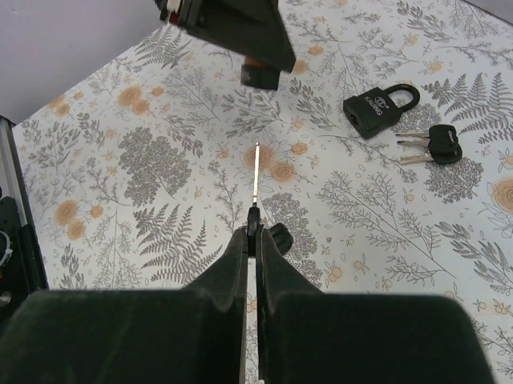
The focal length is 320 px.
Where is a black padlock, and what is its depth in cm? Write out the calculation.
Pixel: (371, 111)
Endpoints: (350, 122), (416, 89)
Size in the image = √((416 − 350)² + (122 − 89)²) = 74 px
Actual size ≈ 9.1 cm
Depth = focal length × actual size / size in the image = 320 × 9.1 / 74 = 39.4 cm
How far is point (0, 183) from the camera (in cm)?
53.7
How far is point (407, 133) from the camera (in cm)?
38.0
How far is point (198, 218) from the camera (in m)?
0.41
